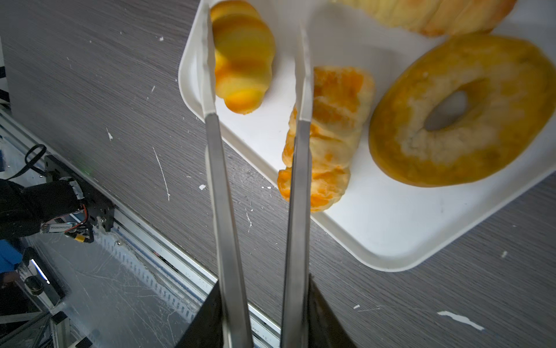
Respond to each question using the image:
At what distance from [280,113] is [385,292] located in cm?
21.0

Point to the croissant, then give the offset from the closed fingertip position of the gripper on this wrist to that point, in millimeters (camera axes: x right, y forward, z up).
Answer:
(243, 56), offset (-16, 55, 136)

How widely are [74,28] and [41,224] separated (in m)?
0.303

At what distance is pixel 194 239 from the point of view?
0.299m

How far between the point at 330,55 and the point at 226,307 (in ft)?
0.626

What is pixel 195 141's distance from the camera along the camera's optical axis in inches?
10.02

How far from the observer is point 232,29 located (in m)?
0.144

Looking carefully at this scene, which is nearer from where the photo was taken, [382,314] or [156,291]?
[382,314]

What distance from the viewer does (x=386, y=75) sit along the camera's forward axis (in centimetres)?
16.0

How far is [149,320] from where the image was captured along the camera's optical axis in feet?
1.311

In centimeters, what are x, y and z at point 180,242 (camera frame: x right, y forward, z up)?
(-13.7, 31.3, -9.9)

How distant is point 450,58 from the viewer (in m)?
0.120

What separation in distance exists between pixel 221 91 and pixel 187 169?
0.145 metres

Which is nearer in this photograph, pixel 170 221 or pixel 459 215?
pixel 459 215

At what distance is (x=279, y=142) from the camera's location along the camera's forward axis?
20.9 cm

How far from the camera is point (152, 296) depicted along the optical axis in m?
0.373

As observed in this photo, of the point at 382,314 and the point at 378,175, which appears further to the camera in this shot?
the point at 382,314

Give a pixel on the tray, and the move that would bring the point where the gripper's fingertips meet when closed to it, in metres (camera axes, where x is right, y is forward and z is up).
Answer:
(390, 238), offset (0.123, 0.095, -0.006)

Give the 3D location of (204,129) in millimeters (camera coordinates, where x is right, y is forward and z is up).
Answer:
(-77, 246, 55)
